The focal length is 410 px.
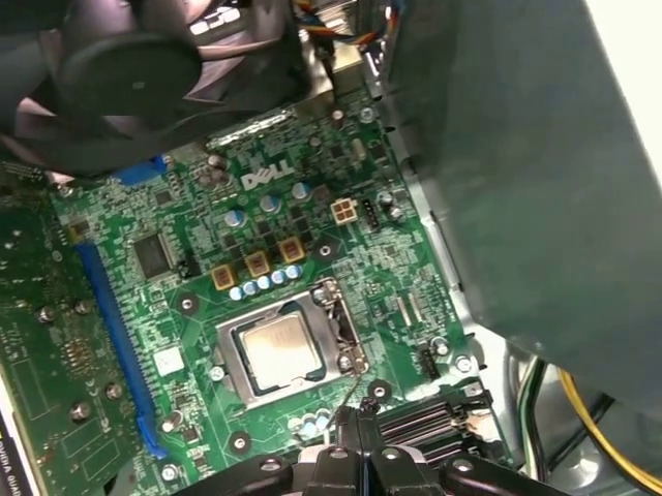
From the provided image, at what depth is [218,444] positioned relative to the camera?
8.14 inches

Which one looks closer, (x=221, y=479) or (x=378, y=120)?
(x=221, y=479)

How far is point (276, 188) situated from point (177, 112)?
6.7 centimetres

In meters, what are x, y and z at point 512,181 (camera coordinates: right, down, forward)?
(0.049, -0.020, 0.110)

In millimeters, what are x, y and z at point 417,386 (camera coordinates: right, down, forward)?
(44, 66, 204)

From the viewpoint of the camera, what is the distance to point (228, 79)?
0.148 meters

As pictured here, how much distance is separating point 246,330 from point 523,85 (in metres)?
0.159

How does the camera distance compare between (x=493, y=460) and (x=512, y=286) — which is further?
(x=493, y=460)

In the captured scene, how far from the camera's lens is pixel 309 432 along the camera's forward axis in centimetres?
20.5

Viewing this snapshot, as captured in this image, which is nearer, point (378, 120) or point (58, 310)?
point (58, 310)

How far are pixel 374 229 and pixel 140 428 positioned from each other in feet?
0.484

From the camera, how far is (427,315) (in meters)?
0.204

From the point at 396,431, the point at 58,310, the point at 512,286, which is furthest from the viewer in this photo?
the point at 396,431

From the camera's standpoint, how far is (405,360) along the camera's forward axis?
8.02 inches

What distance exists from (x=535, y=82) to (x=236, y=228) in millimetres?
155

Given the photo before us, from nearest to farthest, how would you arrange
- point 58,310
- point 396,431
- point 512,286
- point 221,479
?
point 221,479, point 512,286, point 58,310, point 396,431

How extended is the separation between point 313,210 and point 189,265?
68mm

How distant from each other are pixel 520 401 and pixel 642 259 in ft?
0.480

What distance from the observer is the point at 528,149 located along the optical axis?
9.6cm

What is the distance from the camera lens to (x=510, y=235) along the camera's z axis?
0.126m

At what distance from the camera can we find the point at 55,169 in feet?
0.447

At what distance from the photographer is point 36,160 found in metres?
0.128

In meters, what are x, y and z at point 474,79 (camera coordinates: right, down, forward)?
(0.039, -0.047, 0.109)
